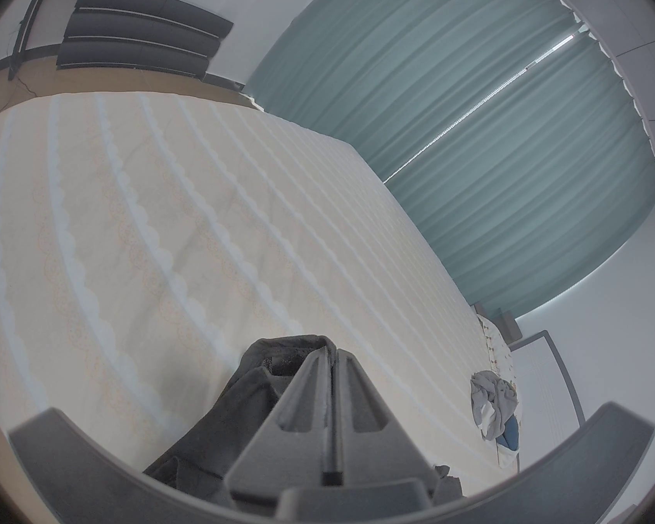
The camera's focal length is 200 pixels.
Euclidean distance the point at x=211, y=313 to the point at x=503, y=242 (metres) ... 1.836
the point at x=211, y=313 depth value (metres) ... 0.174
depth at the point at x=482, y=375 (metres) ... 0.568
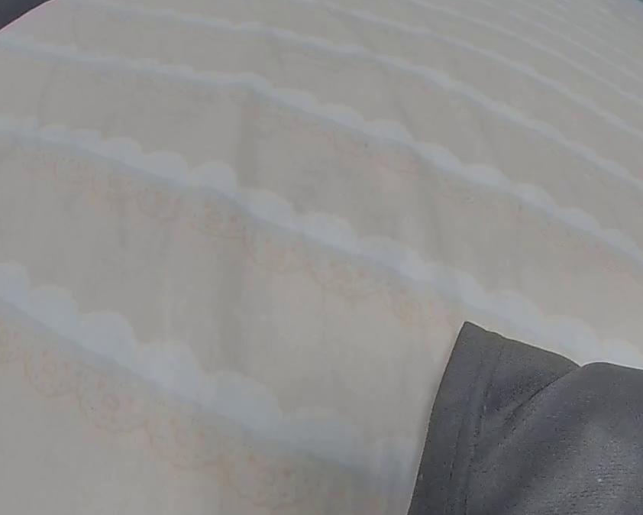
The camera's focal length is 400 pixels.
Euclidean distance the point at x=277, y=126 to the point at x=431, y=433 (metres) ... 0.170
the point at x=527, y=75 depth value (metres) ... 0.288
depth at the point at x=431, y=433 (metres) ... 0.118
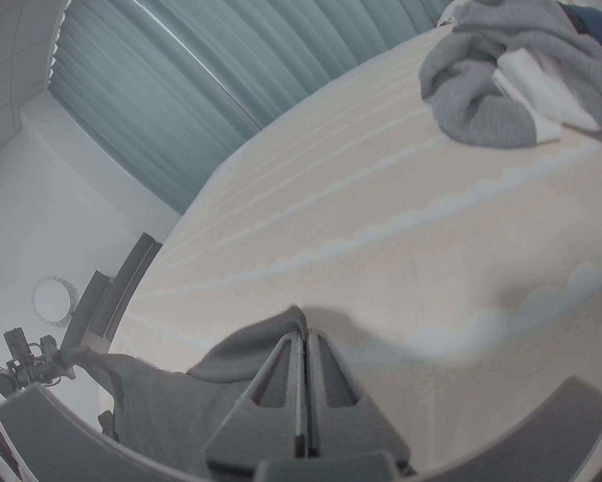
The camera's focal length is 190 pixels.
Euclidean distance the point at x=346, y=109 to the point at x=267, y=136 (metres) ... 0.459
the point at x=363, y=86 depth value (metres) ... 0.373
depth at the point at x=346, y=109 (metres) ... 0.334
